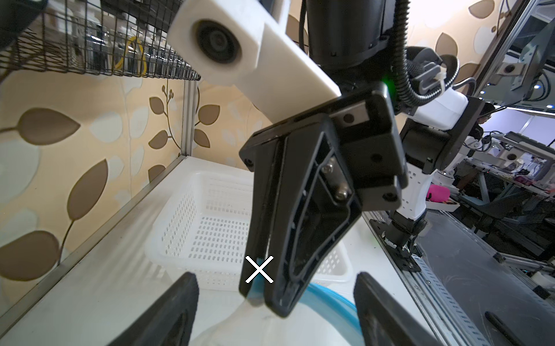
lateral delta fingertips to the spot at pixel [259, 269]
Left 7 mm.
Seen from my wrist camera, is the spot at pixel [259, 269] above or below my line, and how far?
Up 13 mm.
